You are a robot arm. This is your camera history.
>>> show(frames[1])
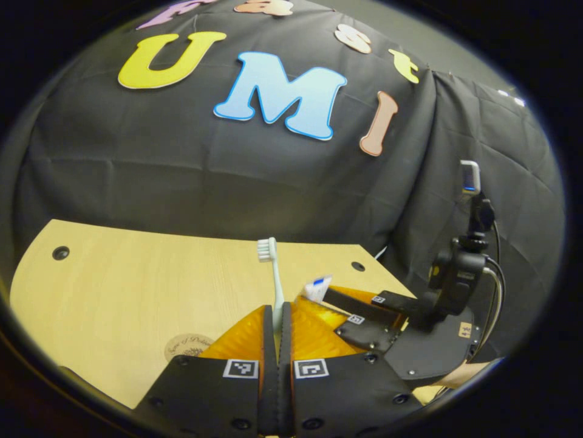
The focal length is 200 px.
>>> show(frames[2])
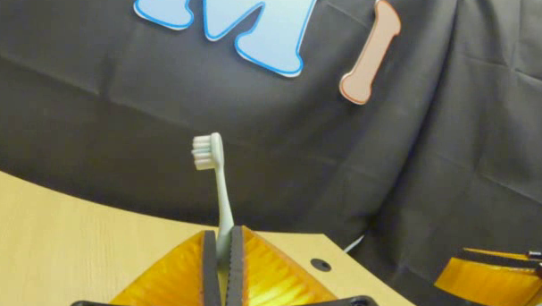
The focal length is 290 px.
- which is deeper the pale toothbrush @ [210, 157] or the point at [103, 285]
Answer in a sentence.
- From the camera's viewpoint, the farther of the pale toothbrush @ [210, 157] and the point at [103, 285] is the point at [103, 285].
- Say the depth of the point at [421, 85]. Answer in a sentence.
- The camera is separated from the point at [421, 85] by 0.911 metres.
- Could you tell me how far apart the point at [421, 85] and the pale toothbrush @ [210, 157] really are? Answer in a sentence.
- Between the point at [421, 85] and the pale toothbrush @ [210, 157], the distance is 0.978 metres.
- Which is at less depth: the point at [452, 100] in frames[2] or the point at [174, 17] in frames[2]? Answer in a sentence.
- Measured from the camera, the closer of the point at [452, 100] in frames[2] and the point at [174, 17] in frames[2] is the point at [174, 17] in frames[2].
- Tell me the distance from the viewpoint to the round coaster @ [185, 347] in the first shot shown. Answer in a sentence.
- The round coaster @ [185, 347] in the first shot shown lies at roughly 0.223 metres from the camera.
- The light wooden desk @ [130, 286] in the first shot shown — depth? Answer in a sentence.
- The image puts the light wooden desk @ [130, 286] in the first shot shown at a depth of 0.284 metres.
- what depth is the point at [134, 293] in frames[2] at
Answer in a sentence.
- The point at [134, 293] in frames[2] lies at roughly 0.077 metres from the camera.
